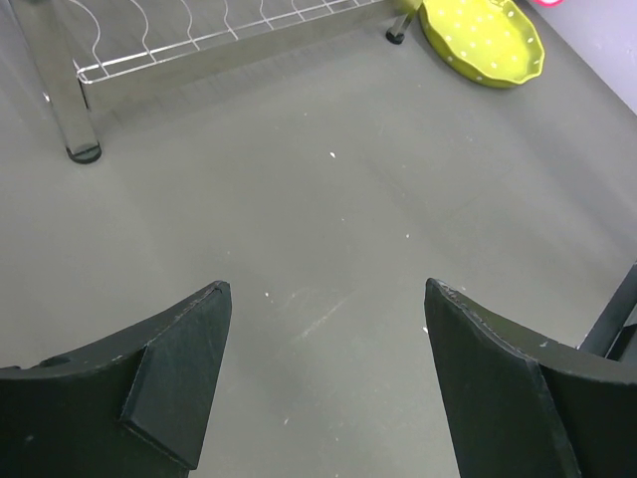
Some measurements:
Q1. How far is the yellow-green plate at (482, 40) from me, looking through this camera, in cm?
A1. 53.5 centimeters

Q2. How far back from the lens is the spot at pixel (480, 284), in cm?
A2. 37.7 centimeters

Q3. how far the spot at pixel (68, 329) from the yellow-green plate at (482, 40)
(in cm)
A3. 58.6 centimeters

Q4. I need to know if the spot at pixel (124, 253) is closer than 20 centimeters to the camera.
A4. nope

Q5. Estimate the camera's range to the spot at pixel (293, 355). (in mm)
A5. 294 millimeters

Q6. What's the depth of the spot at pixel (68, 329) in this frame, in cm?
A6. 25.3 centimeters

